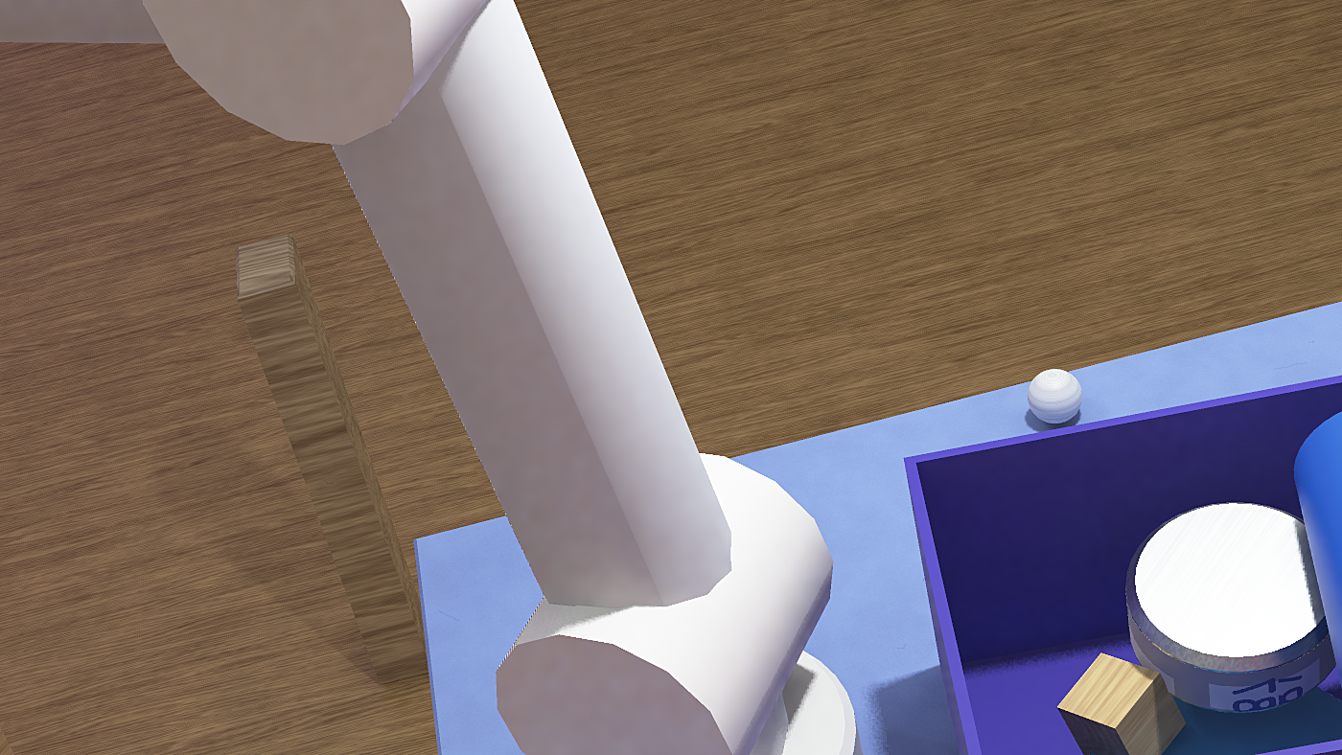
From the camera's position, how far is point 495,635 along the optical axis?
44.98 inches

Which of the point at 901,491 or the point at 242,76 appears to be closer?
the point at 242,76

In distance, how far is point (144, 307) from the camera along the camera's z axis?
10.534 feet

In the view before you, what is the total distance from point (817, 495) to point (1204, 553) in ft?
0.85

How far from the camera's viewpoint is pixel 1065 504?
101.3 centimetres

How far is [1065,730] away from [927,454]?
0.13 m

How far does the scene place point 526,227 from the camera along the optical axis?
0.84 metres

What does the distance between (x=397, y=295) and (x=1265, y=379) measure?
6.692 ft

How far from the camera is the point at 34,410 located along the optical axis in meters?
3.06

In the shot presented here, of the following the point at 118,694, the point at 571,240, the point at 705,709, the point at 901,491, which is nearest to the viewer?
the point at 571,240

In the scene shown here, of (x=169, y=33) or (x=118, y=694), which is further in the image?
(x=118, y=694)

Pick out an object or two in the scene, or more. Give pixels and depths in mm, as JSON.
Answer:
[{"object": "block", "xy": [1121, 710], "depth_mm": 944}]

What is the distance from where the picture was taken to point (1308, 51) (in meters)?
3.15

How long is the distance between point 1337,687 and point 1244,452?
10.7cm

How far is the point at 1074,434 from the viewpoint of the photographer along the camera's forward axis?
991mm

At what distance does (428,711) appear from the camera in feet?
8.15

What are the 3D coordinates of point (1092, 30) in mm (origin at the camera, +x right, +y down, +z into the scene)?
(577, -476, 3303)

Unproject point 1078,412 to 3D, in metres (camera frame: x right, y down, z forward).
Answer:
(0.201, 0.017, 1.190)
